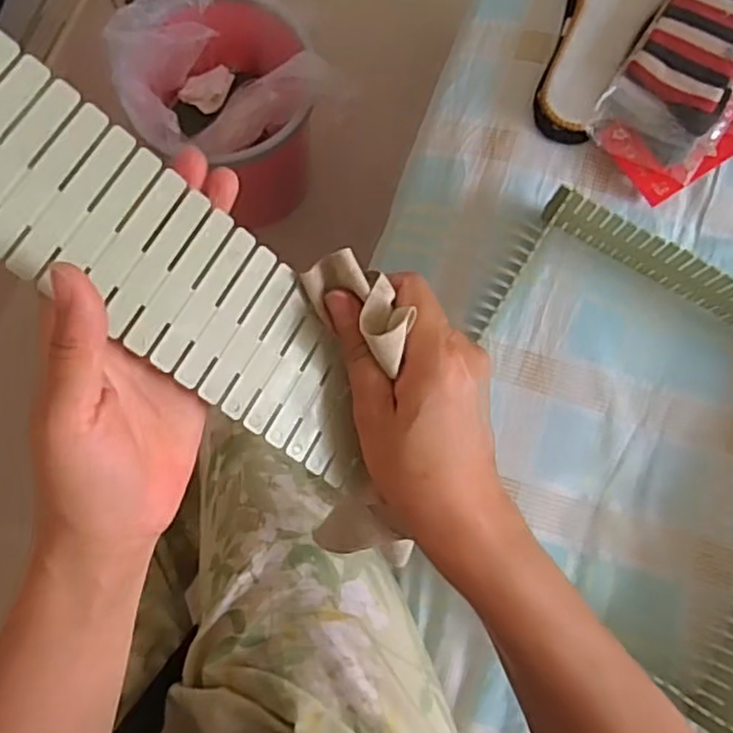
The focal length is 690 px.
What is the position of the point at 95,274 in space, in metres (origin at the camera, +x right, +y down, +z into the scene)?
(-0.105, -0.036, 0.262)

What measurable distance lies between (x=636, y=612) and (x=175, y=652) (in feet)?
1.222

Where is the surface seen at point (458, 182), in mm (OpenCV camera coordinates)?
(86, -175, 641)

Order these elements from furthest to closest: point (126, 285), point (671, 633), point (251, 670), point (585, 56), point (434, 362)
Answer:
1. point (585, 56)
2. point (671, 633)
3. point (251, 670)
4. point (434, 362)
5. point (126, 285)

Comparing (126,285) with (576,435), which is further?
(576,435)

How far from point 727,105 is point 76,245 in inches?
22.14

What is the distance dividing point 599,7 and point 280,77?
404 mm

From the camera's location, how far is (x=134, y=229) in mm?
271

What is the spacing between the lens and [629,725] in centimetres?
30.4

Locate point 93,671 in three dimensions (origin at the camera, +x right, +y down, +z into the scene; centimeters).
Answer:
(-11.3, 12.6, 29.0)

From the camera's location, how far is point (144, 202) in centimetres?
27.3

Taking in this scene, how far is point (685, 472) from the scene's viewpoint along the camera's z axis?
585 millimetres

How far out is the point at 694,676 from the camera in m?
0.567

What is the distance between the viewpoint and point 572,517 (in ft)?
1.900

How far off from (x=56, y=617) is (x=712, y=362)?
54.7 centimetres

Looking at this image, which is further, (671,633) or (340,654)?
(671,633)

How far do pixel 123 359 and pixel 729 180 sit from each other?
577 millimetres

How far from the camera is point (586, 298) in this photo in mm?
605

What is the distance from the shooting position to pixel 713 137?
0.584 m

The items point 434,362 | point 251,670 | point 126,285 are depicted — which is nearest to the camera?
point 126,285

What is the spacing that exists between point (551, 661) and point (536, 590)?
0.100 ft

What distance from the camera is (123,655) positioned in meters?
0.305

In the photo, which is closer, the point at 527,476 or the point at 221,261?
the point at 221,261
